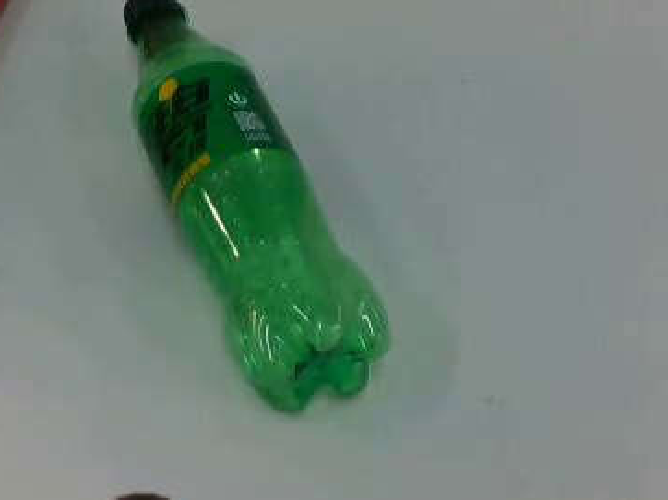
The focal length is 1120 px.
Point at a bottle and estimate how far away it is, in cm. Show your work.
Location: (305, 314)
Edge pixels: (183, 228), (299, 163)
Size in pixels = √((299 - 183)² + (228 - 163)²) = 133 px
Actual size ≈ 5.6 cm
Distance from the camera = focal length · actual size / size in pixels = 1120 · 5.6 / 133 = 47.2 cm
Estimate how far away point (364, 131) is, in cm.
56.2
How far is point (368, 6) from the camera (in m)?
0.63
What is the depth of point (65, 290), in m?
0.50
